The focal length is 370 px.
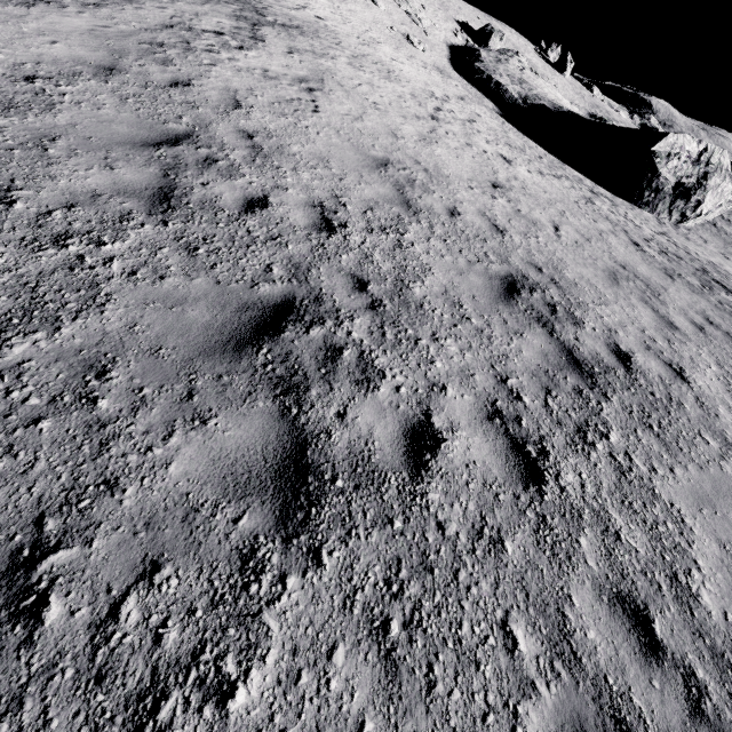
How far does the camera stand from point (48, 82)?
567 centimetres

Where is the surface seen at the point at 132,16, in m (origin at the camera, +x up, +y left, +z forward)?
(7.81, 5.23, 8.18)

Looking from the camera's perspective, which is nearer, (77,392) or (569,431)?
(77,392)

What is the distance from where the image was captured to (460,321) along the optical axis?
188 inches

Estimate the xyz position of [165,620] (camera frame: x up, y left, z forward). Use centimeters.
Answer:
(-135, 107, 195)

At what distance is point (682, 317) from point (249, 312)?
911 cm

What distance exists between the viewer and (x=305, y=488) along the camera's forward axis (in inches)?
104

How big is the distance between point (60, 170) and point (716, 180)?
39822 millimetres

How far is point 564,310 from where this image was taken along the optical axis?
6008 millimetres

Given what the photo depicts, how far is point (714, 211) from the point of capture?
29.8 m

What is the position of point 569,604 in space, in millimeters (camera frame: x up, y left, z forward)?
(-1704, -1451, 2615)

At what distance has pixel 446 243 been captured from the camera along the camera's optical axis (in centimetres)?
639

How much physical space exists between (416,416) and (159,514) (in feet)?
7.03

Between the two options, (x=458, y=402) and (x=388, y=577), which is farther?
(x=458, y=402)

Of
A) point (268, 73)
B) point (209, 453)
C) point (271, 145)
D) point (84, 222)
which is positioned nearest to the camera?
point (209, 453)

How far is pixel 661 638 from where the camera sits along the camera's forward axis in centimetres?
263

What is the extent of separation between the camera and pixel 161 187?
4812 mm

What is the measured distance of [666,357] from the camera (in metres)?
5.99

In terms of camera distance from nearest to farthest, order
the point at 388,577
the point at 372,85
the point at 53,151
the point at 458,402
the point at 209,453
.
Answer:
the point at 388,577
the point at 209,453
the point at 458,402
the point at 53,151
the point at 372,85

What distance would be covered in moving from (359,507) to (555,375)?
3.21 m

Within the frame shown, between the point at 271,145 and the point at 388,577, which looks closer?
the point at 388,577

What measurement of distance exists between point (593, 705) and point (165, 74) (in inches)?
411

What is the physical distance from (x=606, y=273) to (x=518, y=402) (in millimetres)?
6291
